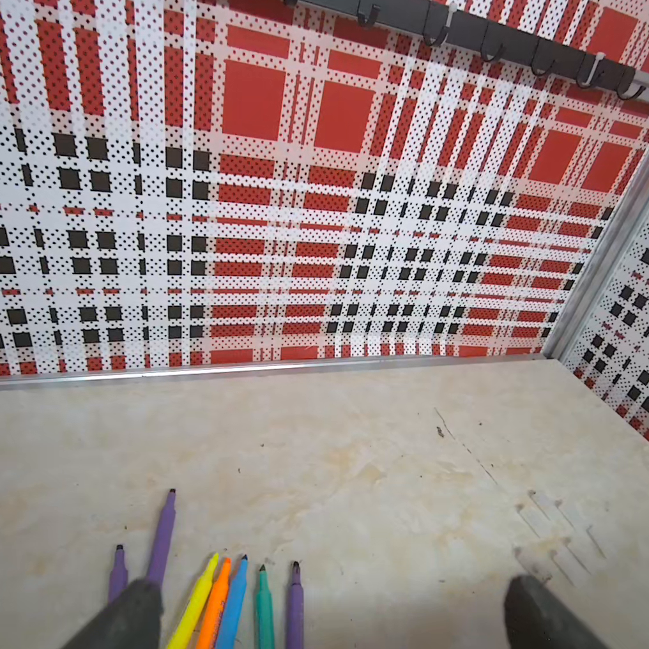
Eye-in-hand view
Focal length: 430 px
**Question:** In this image, how far are the gripper's fingertips from the purple pen @ <160, 551>? [meters]
**Answer:** Looks like 0.37 m.

